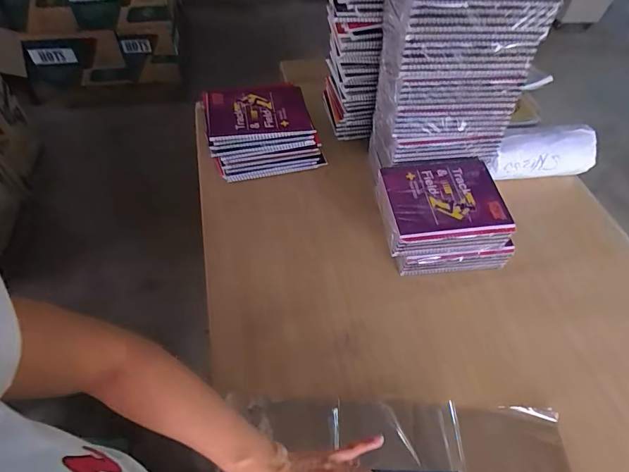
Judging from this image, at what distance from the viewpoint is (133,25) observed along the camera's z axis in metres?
2.146

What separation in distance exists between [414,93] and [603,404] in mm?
550

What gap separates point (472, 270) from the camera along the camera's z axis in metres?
0.742

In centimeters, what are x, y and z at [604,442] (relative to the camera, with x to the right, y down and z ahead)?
(41.9, 29.8, 56.6)

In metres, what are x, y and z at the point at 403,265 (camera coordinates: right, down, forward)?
(0.161, 0.054, 0.710)

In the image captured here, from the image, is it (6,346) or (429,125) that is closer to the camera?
(6,346)

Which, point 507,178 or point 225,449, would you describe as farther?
point 507,178

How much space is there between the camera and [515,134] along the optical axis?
831 millimetres

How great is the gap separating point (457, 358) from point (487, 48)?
18.63 inches

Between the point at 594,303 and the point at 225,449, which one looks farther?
the point at 594,303

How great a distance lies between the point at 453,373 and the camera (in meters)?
0.610

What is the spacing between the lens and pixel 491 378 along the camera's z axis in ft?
1.999

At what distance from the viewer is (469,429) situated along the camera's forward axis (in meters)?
0.572

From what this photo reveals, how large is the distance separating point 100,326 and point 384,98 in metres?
0.676

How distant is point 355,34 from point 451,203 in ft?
1.232

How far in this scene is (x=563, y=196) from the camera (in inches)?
36.10

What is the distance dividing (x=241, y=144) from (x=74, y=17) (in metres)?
1.989

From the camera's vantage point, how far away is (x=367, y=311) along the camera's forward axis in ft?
2.177

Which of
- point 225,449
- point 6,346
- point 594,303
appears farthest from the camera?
point 594,303

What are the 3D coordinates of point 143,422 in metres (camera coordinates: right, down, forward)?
(-0.174, 0.190, 0.400)

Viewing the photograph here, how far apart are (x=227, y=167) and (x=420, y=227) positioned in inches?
16.44

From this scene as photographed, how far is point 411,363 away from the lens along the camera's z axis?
24.12 inches

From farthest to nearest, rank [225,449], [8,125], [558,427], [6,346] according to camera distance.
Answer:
[8,125] → [558,427] → [225,449] → [6,346]
